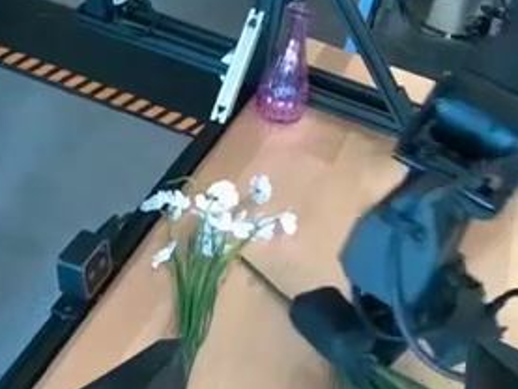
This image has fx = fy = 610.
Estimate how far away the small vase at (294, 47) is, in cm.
74.8
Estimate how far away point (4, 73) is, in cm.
220.1
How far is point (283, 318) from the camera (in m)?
0.601
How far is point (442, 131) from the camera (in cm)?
39.8
